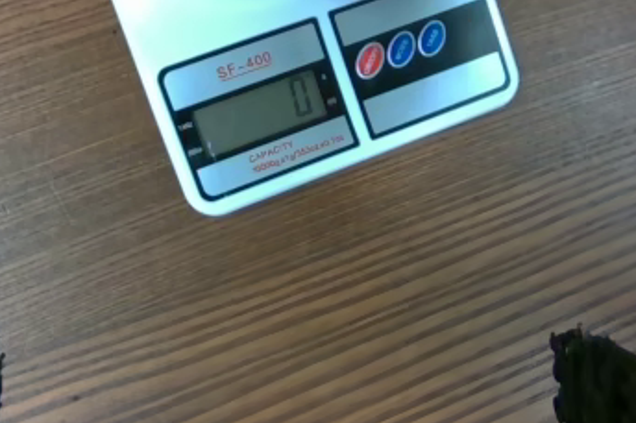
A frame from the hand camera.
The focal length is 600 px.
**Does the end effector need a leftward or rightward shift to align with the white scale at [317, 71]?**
right

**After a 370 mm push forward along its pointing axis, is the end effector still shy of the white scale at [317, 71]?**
no

